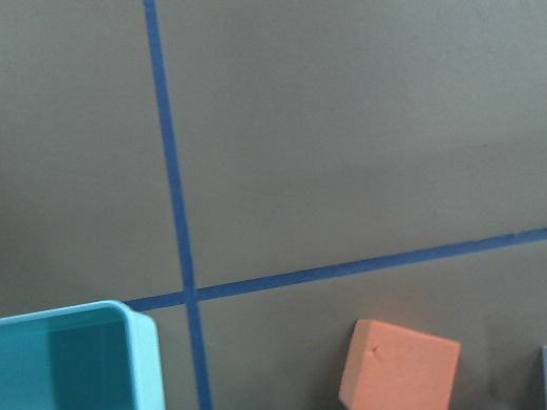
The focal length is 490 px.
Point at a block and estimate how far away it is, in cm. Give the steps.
Pixel: (399, 368)
Edges: (346, 362), (452, 388)
Apparent size = √((452 - 346)² + (388 - 362)²) = 109 px
True size ≈ 6.6 cm
Distance = focal length × true size / apparent size = 490 × 6.6 / 109 = 29.7 cm
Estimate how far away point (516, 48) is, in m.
0.37
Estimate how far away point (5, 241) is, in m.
0.33
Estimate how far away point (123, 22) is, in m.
0.34
